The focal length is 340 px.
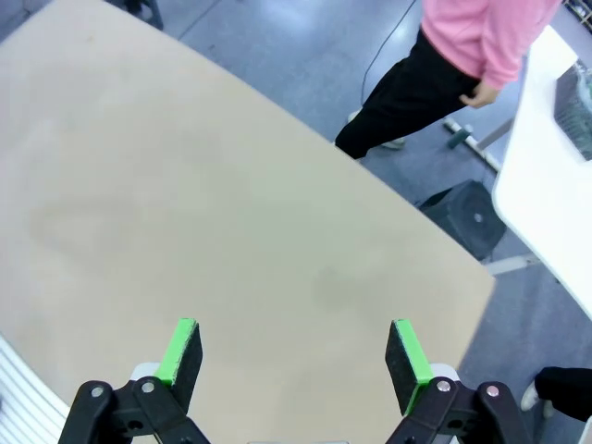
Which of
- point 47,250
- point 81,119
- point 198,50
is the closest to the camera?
point 47,250

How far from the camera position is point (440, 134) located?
5.768 feet

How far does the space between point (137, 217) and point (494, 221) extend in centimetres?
122.5

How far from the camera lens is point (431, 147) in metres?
1.716

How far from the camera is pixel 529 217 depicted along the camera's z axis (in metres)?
0.625

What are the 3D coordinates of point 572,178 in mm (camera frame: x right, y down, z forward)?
(780, -141, 716)

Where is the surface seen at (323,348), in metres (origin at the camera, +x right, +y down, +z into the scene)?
(0.037, 0.174, 0.466)

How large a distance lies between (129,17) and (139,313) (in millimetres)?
596

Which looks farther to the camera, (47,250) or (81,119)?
(81,119)

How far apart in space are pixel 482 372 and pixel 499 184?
1.275 metres

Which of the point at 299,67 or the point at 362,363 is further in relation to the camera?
the point at 299,67

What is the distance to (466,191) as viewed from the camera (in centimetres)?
115.9

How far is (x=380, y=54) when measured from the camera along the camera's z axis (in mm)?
1843

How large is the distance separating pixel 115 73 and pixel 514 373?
212.8cm

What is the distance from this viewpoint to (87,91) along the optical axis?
48.9cm

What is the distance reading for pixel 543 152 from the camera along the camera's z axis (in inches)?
27.66

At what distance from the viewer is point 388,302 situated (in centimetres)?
50.3

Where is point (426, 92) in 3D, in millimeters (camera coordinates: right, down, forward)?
(366, -387, 849)

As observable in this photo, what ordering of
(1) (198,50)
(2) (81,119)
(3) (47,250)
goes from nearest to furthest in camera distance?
1. (3) (47,250)
2. (2) (81,119)
3. (1) (198,50)

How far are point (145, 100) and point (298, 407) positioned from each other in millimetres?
550

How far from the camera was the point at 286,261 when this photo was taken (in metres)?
0.487

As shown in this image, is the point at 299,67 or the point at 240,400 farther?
the point at 299,67

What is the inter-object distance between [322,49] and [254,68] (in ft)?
1.444
